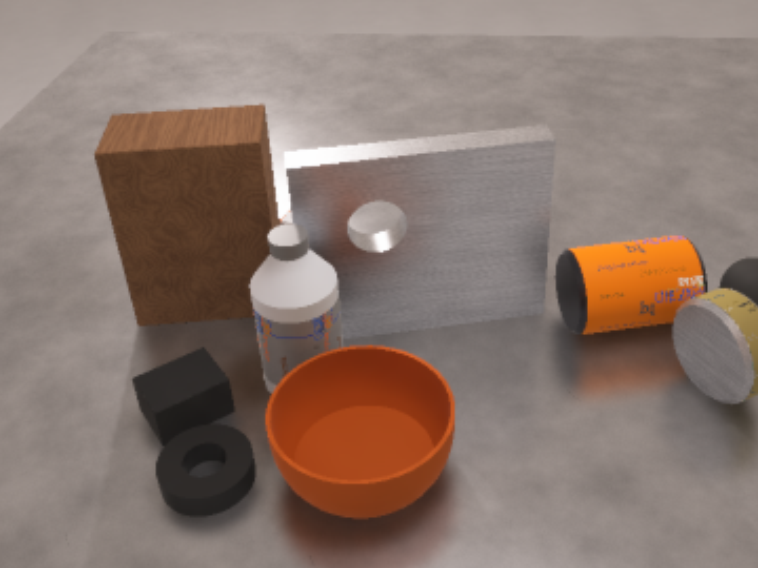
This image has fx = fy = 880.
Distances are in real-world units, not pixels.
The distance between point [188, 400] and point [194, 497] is 8.3 centimetres.
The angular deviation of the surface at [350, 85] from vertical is 90°.
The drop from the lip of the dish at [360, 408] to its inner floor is 5.0 centimetres.
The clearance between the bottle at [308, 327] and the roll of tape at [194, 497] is 5.5 centimetres.
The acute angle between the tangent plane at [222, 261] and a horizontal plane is 90°.
